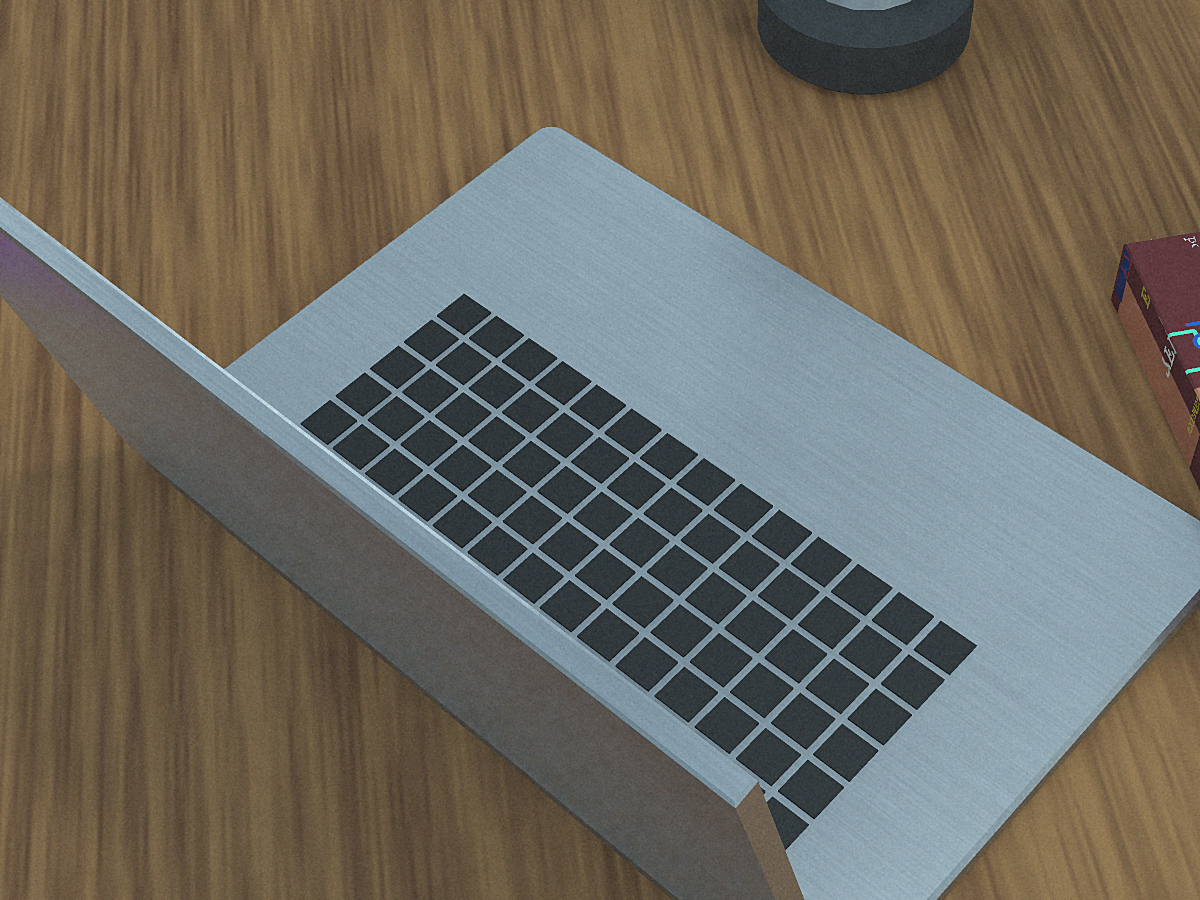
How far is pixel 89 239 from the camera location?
873 mm

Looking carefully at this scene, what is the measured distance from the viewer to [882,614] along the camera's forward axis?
2.355 ft

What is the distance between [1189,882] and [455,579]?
1.041 ft

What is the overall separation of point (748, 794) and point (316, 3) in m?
0.627

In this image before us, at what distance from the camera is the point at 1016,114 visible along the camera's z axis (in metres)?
0.895

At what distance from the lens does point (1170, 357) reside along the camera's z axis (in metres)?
0.767

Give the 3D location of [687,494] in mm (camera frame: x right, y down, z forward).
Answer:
(34, 17, 757)

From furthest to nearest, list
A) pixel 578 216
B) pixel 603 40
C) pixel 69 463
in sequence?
pixel 603 40
pixel 578 216
pixel 69 463

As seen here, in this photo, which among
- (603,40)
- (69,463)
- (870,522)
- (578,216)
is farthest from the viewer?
(603,40)

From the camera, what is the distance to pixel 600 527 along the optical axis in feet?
2.453

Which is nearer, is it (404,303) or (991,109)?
(404,303)

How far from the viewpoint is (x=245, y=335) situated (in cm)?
83.4

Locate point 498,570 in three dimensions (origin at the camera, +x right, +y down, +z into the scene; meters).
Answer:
(-0.038, 0.045, 0.738)

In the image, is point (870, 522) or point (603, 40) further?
point (603, 40)

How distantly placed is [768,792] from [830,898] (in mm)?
44

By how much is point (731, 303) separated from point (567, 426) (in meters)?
0.093

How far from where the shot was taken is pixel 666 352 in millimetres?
801

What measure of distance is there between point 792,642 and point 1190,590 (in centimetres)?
14.7

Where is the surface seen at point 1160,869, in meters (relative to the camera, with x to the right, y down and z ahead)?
(0.189, 0.142, 0.665)

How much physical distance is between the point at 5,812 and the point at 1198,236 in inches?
20.09

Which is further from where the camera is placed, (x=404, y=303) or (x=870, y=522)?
(x=404, y=303)

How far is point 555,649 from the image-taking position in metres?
0.465

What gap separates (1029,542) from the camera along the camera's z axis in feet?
2.413
